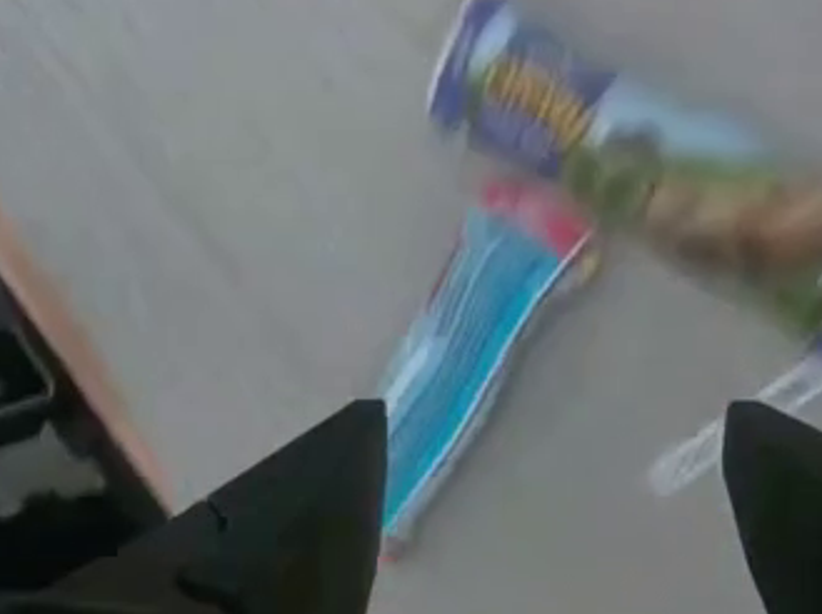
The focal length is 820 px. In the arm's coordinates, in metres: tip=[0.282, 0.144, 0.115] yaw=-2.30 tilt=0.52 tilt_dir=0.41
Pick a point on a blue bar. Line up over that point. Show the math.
Blue bar: at (475, 348)
Going straight down, the gripper lands at: (735, 297)
Error right in the picture ≈ -0.070 m
Error up in the picture ≈ -0.017 m
Picture right, in the arm's axes = (cos(yaw), sin(yaw)) = (cos(-2.30), sin(-2.30)) = (-0.666, -0.746)
Picture up, in the arm's axes = (-sin(yaw), cos(yaw)) = (0.746, -0.666)
Move = error right × picture right + error up × picture up = -0.070 × (-0.666, -0.746) + (-0.017) × (0.746, -0.666) = (0.034, 0.064) m
Goal = tip + move = (0.282, 0.144) + (0.034, 0.064) = (0.316, 0.208) m
Distance to move = √(0.034² + 0.064²) = 0.072 m
Already lined up (within 0.02 m)? 0.072 ≥ 0.02, so no
